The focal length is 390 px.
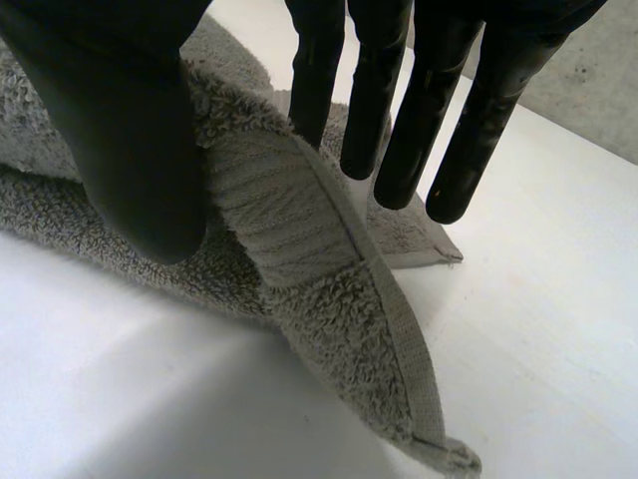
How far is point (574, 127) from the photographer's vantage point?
59.5 cm

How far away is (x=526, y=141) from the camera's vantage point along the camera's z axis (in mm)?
527

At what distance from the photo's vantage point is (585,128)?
589 mm

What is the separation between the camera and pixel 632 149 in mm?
565

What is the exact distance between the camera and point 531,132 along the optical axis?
0.551 metres

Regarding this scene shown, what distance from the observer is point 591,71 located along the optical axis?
558 millimetres

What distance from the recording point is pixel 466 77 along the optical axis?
0.652 meters

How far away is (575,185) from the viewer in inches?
18.73

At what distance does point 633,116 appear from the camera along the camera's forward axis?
0.550 meters
